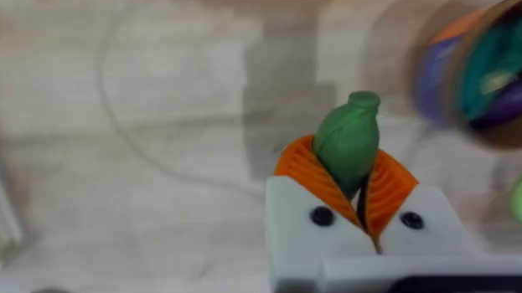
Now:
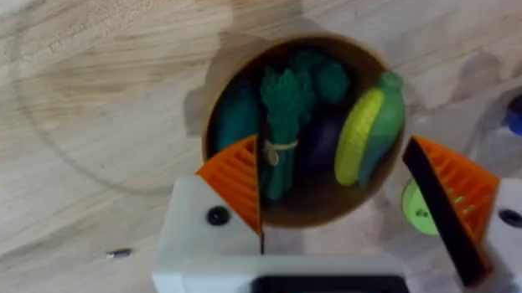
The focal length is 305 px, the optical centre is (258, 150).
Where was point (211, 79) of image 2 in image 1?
[418, 44]
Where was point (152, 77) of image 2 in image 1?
[378, 29]
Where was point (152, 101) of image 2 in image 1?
[371, 46]
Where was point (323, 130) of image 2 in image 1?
[515, 97]
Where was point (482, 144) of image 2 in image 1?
out of view
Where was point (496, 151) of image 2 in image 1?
out of view
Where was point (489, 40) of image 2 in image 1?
out of view
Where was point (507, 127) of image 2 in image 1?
out of view
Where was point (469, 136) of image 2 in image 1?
out of view
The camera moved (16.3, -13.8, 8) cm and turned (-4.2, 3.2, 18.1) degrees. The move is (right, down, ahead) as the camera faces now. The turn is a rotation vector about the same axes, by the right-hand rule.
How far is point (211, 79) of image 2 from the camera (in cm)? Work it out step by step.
Same point in image 1: (418, 44)
Lens distortion: small
Corrected for the turn = (418, 44) rotated by (4.2, -3.2, -18.1) degrees = (358, -21)
Shift in x = 358 - 211 = 147 px
Pixels from centre = 358 - 258 = 100 px
Depth = (focal length * move right - pixels from centre * move ahead) / shift = (305 * 16.3 - 100 * 8) / 147 = (4971.5 - 800) / 147 = 4171.5 / 147 = 28.4 cm
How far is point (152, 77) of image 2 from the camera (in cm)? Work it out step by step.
Same point in image 1: (378, 29)
Lens distortion: small
Corrected for the turn = (378, 29) rotated by (4.2, -3.2, -18.1) degrees = (315, -25)
Shift in x = 315 - 152 = 163 px
Pixels from centre = 315 - 258 = 57 px
Depth = (focal length * move right - pixels from centre * move ahead) / shift = (305 * 16.3 - 57 * 8) / 163 = (4971.5 - 456) / 163 = 4515.5 / 163 = 27.7 cm
